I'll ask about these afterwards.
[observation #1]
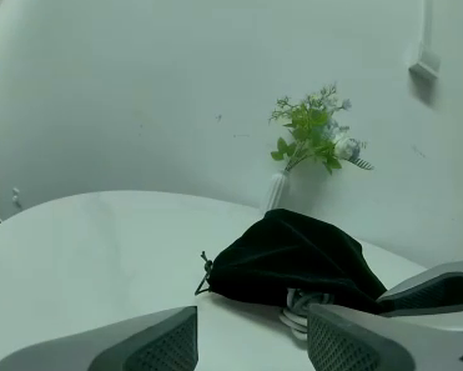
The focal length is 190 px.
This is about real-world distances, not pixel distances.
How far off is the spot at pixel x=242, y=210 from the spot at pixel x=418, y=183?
22.3 inches
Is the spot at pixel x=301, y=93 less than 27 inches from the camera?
yes
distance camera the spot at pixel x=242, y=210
19.5 inches
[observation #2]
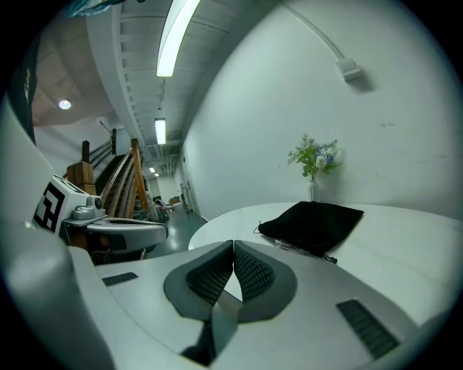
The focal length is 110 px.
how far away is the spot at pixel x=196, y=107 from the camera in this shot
67.7 inches
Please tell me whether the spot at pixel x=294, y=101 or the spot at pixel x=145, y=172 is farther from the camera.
the spot at pixel x=145, y=172
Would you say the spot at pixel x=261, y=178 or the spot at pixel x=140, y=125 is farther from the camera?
the spot at pixel x=140, y=125
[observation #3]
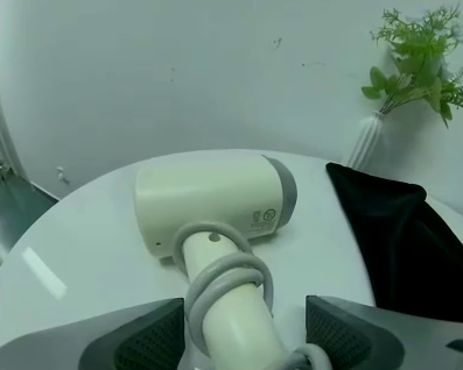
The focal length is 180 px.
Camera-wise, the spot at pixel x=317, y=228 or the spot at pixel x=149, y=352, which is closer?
the spot at pixel x=149, y=352
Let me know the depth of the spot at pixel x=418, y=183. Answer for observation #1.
17.2 inches
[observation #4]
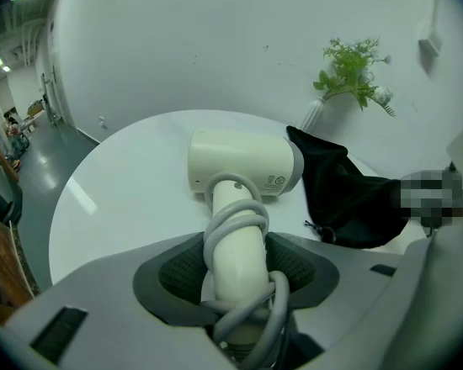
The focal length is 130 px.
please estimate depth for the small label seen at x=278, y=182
4.6 inches
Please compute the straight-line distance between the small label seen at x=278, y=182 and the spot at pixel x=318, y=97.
14.6 inches
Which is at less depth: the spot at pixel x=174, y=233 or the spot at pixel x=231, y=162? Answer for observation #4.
the spot at pixel x=231, y=162
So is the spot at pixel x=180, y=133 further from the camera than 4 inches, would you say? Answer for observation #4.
yes
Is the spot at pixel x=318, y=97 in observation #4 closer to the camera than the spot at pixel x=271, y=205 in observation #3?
no
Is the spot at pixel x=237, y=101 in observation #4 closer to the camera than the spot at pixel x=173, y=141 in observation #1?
yes
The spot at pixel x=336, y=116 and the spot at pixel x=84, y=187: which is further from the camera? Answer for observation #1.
the spot at pixel x=84, y=187
